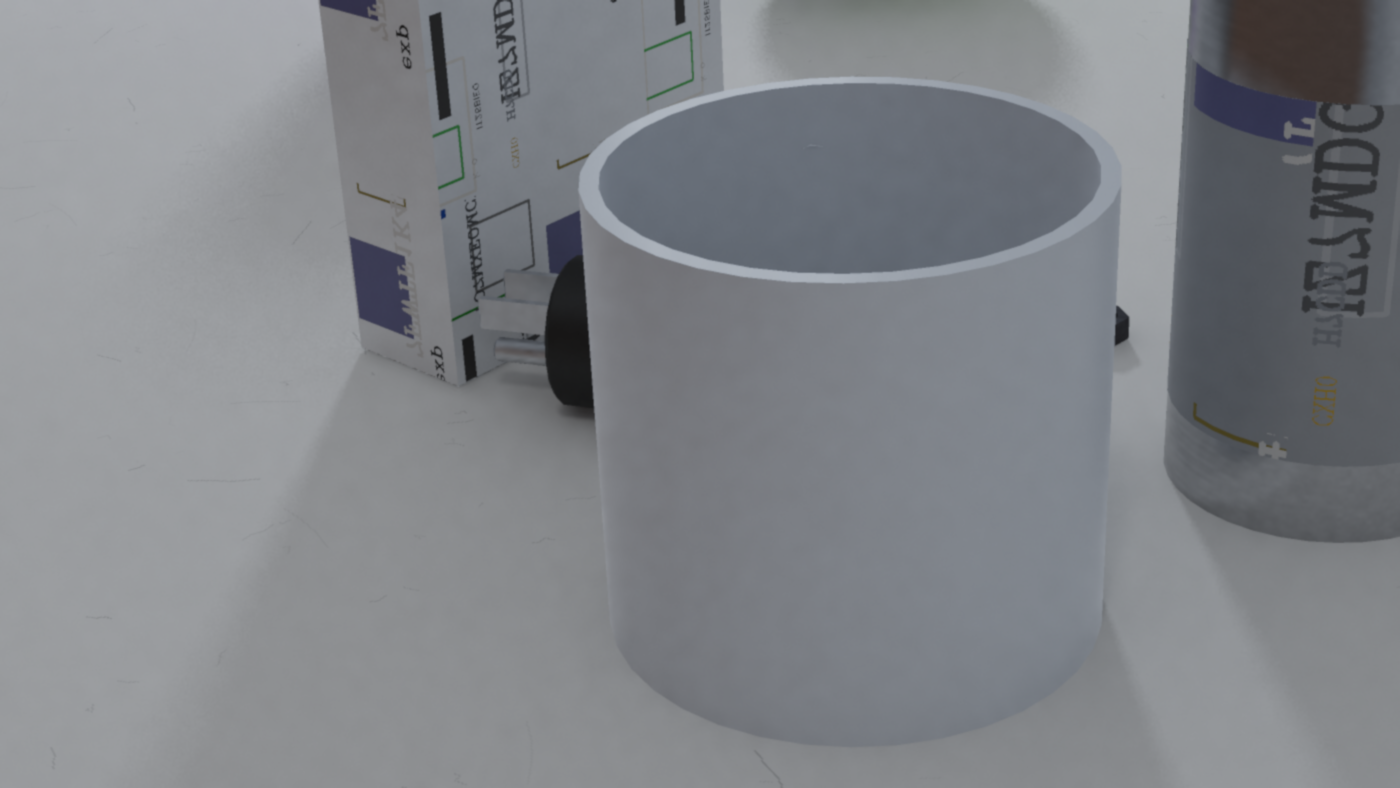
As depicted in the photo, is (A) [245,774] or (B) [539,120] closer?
(A) [245,774]

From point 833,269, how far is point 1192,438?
0.070 meters

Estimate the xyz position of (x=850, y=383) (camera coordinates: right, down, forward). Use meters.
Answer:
(0.021, -0.001, 0.317)

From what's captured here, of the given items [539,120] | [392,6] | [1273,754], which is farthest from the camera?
[539,120]

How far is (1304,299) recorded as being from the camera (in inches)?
14.67

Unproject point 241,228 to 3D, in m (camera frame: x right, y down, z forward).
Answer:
(-0.107, -0.039, 0.534)

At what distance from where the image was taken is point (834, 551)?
0.330 meters

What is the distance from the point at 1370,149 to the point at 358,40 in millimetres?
189

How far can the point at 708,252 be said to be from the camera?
38.6 cm

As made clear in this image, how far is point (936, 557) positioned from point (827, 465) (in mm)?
23

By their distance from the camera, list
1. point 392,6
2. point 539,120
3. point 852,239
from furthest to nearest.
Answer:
point 539,120 → point 392,6 → point 852,239

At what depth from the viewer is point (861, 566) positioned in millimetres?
331

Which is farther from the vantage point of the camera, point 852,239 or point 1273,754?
point 852,239

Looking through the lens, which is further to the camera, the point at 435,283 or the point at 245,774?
the point at 435,283

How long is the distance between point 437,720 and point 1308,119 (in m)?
0.166

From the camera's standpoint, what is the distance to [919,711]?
34.4 centimetres

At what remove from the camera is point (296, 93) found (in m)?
0.615

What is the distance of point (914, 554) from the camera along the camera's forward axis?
1.085 feet

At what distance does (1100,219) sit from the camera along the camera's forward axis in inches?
12.88

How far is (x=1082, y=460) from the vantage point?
34.2 cm

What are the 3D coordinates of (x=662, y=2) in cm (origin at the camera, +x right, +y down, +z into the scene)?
(-0.8, -8.0, 47.0)

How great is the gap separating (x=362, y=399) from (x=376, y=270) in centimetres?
2.7

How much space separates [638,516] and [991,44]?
31.3 centimetres
